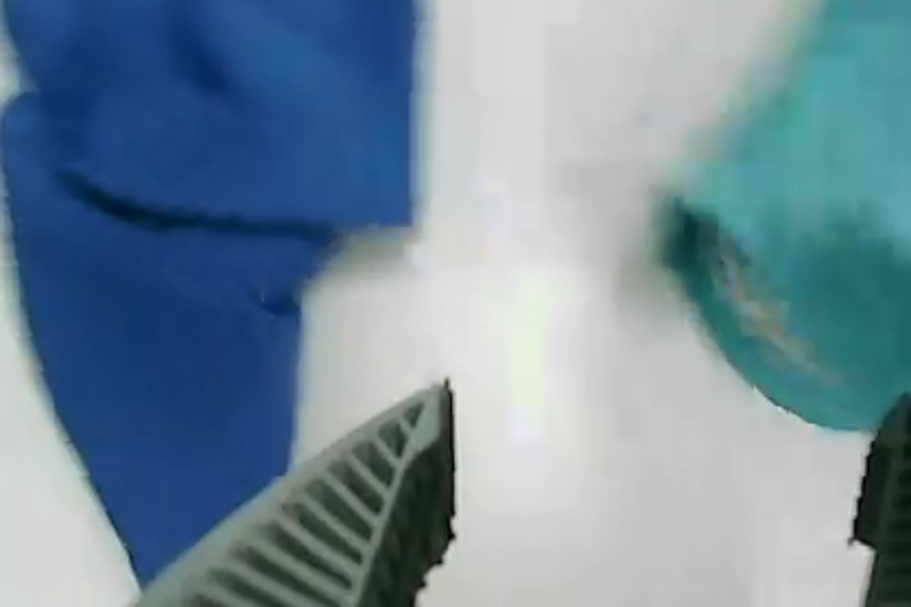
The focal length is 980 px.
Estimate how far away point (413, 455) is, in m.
0.113
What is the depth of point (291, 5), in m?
0.296
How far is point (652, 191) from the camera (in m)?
0.293
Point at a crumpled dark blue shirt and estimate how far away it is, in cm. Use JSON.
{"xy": [204, 145], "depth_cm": 29.7}
